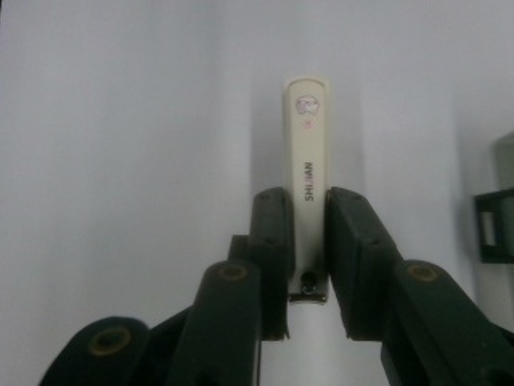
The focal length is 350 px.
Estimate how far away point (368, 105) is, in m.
0.147
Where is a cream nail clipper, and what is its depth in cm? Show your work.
Pixel: (305, 188)
Edges: (305, 78), (305, 301)
Span in pixels = 301 - 78 = 223 px
True span ≈ 5.8 cm
Depth = focal length × true span / span in pixels = 350 × 5.8 / 223 = 9.1 cm
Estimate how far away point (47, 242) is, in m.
0.139
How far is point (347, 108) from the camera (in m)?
0.147
